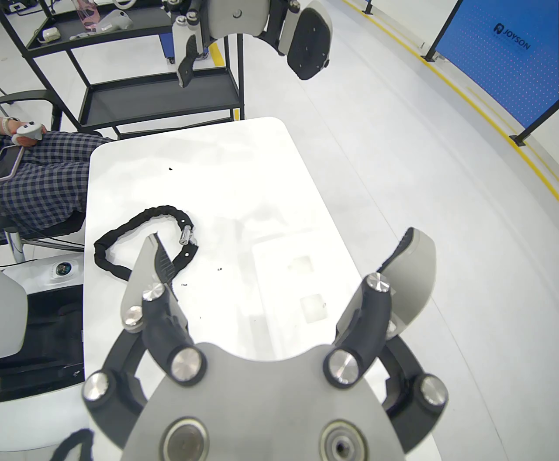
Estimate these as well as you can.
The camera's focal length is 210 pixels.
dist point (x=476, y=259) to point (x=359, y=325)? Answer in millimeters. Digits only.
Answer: 1690
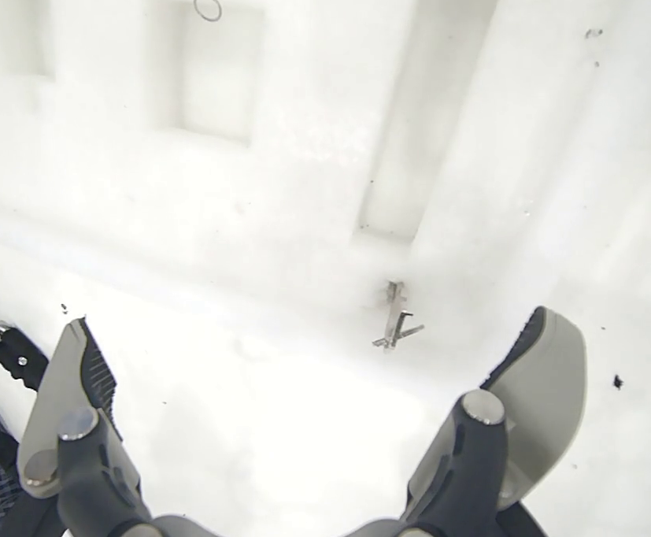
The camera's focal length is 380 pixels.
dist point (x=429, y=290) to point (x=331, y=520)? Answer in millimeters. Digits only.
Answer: 227
